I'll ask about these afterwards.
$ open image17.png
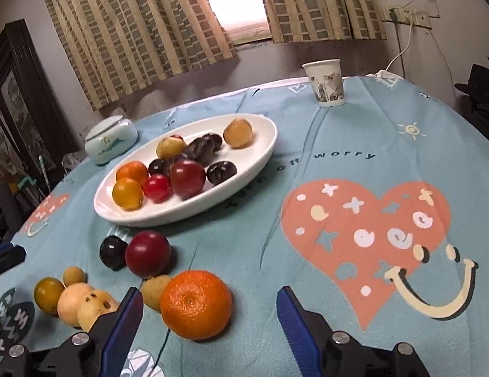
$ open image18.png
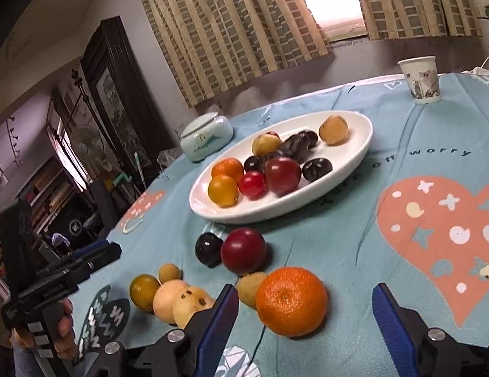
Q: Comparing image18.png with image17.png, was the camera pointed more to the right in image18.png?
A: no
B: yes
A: A
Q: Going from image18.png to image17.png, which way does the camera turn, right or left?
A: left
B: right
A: B
